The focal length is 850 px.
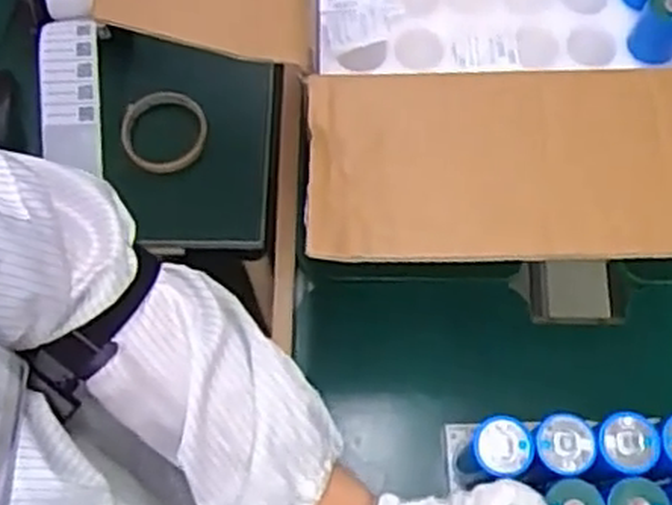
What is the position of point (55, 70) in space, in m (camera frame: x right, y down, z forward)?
(-0.286, -0.186, 0.856)

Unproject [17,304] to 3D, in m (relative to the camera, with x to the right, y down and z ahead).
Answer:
(-0.158, 0.026, 0.420)

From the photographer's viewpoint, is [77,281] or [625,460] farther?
[625,460]

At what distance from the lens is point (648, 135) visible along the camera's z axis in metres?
0.545

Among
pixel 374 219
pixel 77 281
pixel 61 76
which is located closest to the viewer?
pixel 77 281

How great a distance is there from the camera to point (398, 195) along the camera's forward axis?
52.6 cm

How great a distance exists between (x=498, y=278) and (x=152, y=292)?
369mm

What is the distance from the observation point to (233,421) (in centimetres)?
51.1

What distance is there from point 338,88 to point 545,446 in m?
0.276

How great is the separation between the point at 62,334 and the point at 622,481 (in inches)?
14.50

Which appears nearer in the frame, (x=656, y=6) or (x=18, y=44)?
(x=656, y=6)

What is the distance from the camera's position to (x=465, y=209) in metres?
0.519

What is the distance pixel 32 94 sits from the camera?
0.868 m

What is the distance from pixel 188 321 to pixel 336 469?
5.38 inches

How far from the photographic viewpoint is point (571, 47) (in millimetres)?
709

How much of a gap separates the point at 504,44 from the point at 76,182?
393 mm

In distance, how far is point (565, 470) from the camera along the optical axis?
1.853ft

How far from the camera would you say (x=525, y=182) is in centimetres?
53.0

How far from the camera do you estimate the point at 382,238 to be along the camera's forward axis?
51.1 centimetres

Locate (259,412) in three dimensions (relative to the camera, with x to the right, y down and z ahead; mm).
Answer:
(-46, 95, 507)

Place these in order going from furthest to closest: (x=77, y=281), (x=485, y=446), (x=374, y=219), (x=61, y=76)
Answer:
(x=61, y=76)
(x=485, y=446)
(x=374, y=219)
(x=77, y=281)

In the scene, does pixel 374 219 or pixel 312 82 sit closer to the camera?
pixel 374 219
